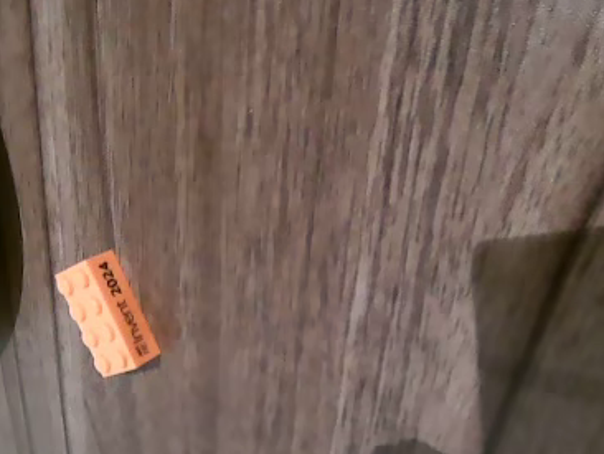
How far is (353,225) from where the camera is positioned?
0.121m

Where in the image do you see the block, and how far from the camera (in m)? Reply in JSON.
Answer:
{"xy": [109, 312], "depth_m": 0.156}

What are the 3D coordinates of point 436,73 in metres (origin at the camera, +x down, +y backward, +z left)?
(-0.026, -0.106, -0.023)

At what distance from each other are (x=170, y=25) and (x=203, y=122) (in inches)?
0.88

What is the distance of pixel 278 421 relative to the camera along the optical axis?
0.477ft

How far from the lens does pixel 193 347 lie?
0.513ft

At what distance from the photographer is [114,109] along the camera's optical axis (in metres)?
0.151

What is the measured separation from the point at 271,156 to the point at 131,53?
4.7 cm

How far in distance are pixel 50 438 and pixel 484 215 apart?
0.194 metres

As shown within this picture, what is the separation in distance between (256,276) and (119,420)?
0.291ft

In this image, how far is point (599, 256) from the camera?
99mm

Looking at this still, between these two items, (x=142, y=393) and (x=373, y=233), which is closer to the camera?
(x=373, y=233)

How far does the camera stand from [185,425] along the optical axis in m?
0.167

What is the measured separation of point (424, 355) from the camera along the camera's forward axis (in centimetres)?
11.9

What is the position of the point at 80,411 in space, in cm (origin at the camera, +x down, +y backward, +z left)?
(6.8, -19.8, 8.2)

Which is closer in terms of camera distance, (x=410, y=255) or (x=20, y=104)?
(x=410, y=255)

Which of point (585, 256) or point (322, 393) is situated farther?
point (322, 393)

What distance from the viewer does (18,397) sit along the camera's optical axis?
0.725ft
